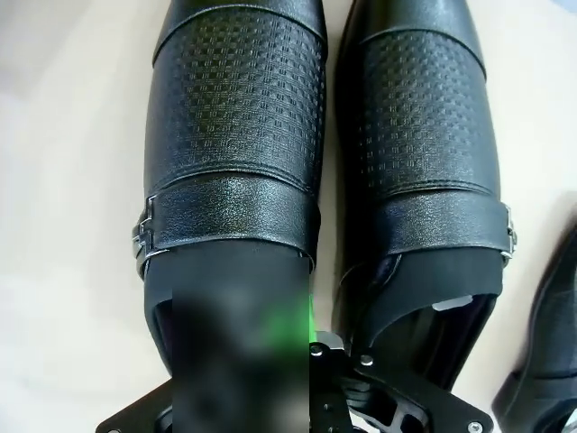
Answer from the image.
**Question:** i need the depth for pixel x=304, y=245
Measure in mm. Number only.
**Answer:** 109

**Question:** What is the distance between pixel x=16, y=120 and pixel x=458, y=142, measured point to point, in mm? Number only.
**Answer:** 257

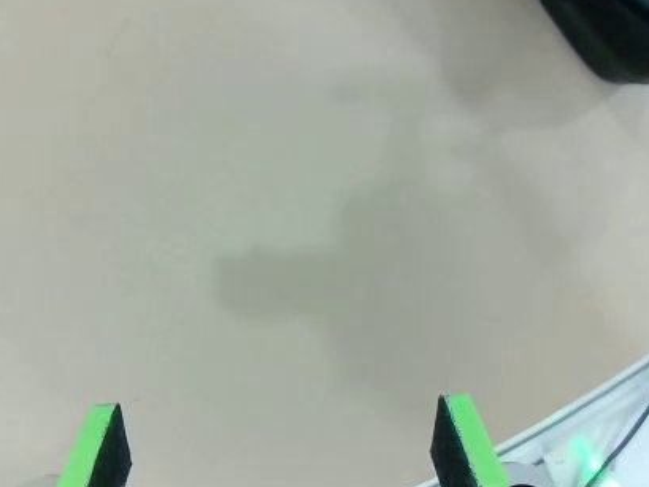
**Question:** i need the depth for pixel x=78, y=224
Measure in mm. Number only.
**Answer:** 311

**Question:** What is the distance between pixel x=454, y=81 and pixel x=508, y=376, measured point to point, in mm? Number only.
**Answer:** 175

